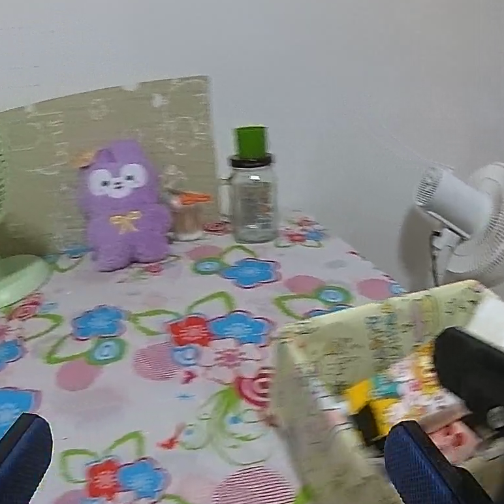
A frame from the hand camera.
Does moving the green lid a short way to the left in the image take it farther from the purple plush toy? no
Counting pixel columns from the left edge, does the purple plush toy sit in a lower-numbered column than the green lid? yes
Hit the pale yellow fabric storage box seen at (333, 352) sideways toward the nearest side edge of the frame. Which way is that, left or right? right
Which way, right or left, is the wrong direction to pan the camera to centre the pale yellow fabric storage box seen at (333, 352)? left
